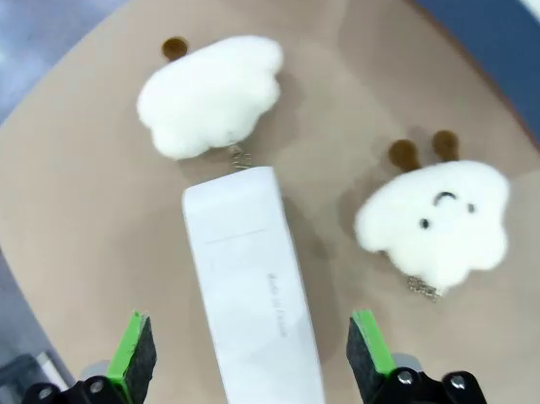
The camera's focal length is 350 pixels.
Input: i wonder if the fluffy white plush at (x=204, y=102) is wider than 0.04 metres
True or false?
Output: True.
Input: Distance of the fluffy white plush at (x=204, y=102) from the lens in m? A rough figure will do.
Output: 0.21 metres.
